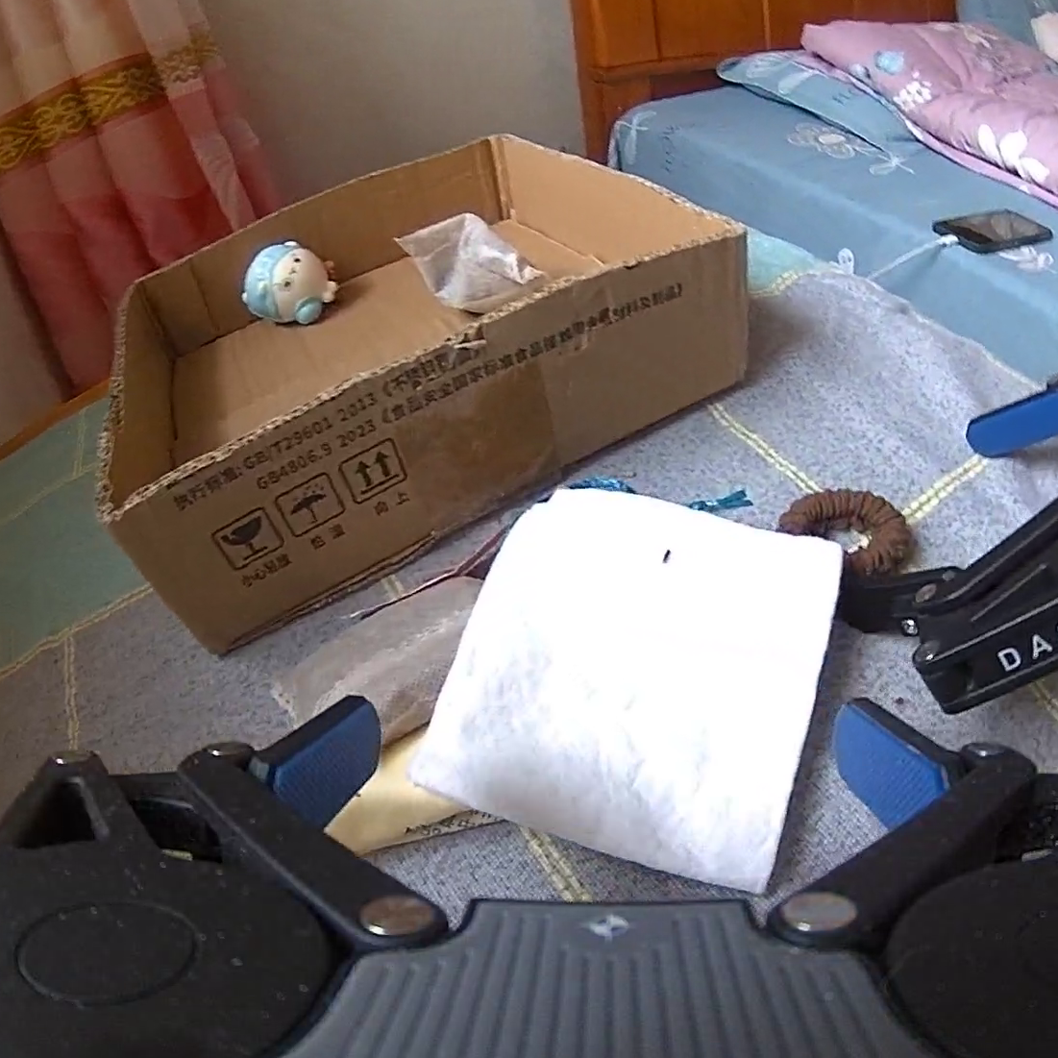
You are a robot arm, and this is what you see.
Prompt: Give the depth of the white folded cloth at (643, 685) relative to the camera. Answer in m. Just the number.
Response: 0.185

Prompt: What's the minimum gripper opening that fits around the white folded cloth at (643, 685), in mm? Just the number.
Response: 95

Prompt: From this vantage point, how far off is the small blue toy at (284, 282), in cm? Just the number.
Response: 34.8

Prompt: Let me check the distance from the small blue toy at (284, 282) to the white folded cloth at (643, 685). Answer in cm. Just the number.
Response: 30.4

